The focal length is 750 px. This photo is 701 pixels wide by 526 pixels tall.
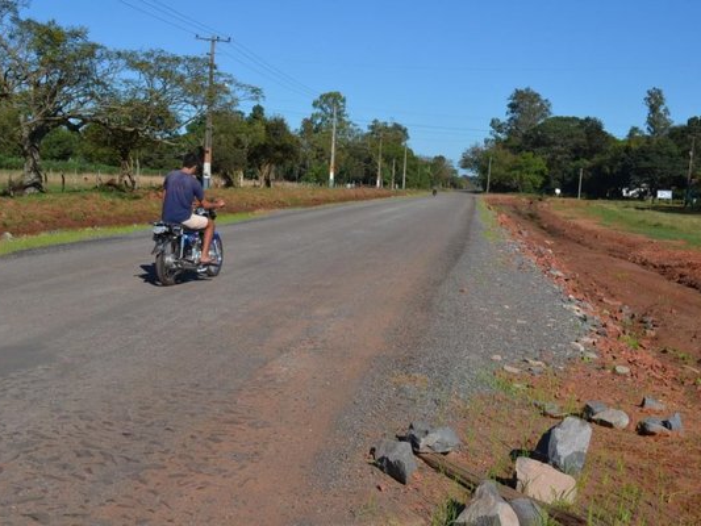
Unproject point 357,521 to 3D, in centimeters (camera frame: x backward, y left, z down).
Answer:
(-393, -3, 136)

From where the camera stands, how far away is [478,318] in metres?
9.51

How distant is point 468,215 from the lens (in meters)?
41.7

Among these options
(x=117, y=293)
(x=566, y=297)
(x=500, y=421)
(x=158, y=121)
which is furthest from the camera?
(x=158, y=121)

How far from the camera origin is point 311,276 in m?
12.3

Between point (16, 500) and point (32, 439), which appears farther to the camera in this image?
point (32, 439)

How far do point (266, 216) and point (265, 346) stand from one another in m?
22.4

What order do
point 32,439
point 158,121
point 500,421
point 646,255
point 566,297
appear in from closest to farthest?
1. point 32,439
2. point 500,421
3. point 566,297
4. point 646,255
5. point 158,121

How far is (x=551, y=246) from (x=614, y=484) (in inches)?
972

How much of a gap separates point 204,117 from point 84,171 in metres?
40.8

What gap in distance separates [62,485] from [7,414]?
129 cm

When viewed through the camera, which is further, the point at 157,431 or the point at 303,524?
the point at 157,431

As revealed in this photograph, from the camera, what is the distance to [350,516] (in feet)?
13.1

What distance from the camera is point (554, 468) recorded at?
4463 mm

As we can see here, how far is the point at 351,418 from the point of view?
5473mm

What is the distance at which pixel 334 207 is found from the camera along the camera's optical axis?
44.8 meters

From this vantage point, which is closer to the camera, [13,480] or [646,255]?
[13,480]

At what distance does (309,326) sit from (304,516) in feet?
15.1

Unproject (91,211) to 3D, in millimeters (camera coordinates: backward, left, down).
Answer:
(-25603, 8823, -1769)

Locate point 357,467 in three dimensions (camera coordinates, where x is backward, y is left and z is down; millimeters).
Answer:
(-4594, -40, 1255)

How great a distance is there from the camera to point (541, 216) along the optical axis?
53410 millimetres

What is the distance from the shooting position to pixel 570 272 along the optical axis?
1902 cm

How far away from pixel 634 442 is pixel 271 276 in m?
7.54
